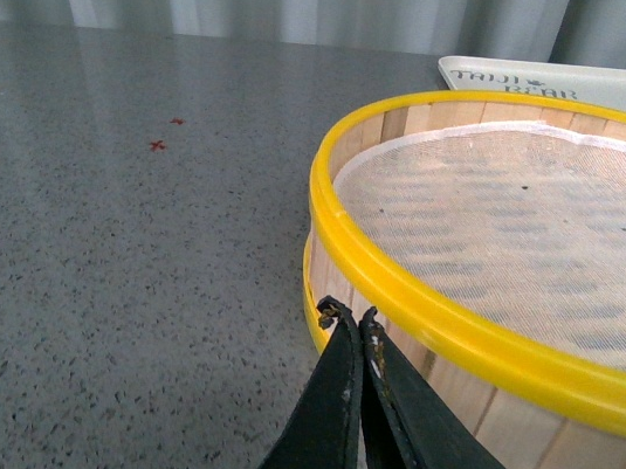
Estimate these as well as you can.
Is the wooden steamer basket seen at (425,301) less than 20 cm from the camera? Write 1 for yes and 0 for no.
1
Is the point at (55,104) less than 20 cm from the camera? Write 1 for yes and 0 for no.
0
Is the point at (311,128) less than 62 cm from the camera? Write 1 for yes and 0 for no.
1
Is the point at (412,49) less than 40 cm from the camera? Write 1 for yes and 0 for no.
0
Is the point at (448,464) less than 3 cm from the camera? Write 1 for yes and 0 for no.
0
Is the point at (414,434) less than 3 cm from the camera? Write 1 for yes and 0 for no.
0
